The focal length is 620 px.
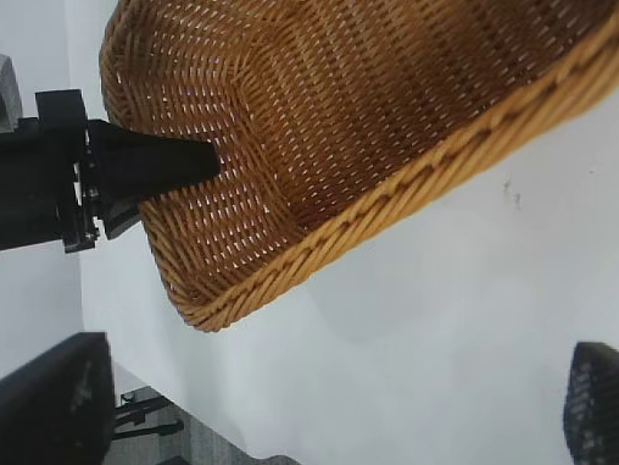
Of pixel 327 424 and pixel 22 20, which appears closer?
pixel 327 424

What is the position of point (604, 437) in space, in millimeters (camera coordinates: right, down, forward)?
(50, 35, 106)

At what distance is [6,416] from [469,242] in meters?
0.286

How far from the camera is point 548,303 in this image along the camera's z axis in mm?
313

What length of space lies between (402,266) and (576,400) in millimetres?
266

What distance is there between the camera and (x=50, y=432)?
100 mm

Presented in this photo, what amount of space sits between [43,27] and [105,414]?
0.677 m

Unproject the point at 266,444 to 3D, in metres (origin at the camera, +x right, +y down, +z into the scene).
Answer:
(-0.035, 0.171, 0.514)

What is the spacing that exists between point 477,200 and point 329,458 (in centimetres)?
23.0

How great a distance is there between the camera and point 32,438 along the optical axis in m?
0.095

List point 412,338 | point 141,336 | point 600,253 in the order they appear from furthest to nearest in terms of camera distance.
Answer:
point 141,336, point 412,338, point 600,253

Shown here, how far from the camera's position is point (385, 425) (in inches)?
16.17

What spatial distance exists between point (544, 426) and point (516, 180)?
129 millimetres

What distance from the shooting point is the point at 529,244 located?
0.317 m

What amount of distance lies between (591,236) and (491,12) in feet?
0.383

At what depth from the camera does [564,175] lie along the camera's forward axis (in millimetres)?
298

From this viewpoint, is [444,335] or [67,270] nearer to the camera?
[444,335]

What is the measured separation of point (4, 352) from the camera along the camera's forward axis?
0.756 metres

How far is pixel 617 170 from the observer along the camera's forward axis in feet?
0.919

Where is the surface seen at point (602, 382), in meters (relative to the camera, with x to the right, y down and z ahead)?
(0.050, 0.026, 0.106)

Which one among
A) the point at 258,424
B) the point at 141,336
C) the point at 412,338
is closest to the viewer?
the point at 412,338

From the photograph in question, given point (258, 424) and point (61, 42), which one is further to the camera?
point (61, 42)

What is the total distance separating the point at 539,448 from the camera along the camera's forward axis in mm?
329
